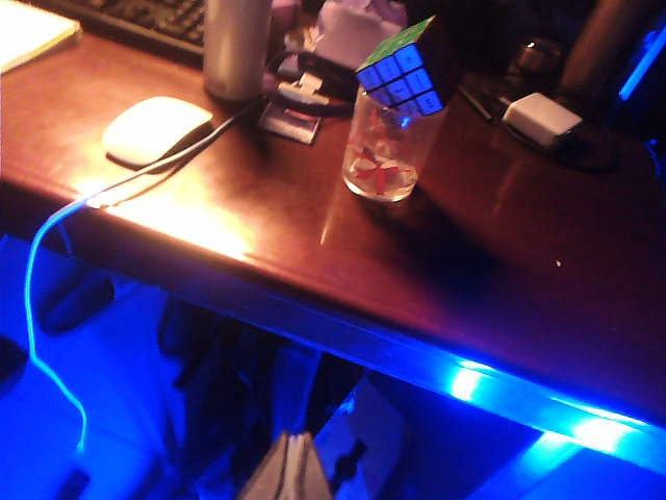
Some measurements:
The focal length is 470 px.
the cup seen at (385, 151) distance from viewpoint (m)	0.413
farthest of the surface at (258, 389) and the cube seen at (405, 65)	surface at (258, 389)
camera depth of the surface at (206, 475) (m)	0.822
the surface at (308, 239) distance to camera (m)	0.391
the surface at (367, 446)/the surface at (586, 359) farther from lens	surface at (367, 446)
the surface at (560, 258) distance from viewpoint (m)	0.445
the surface at (171, 332) camera range (m)	1.132
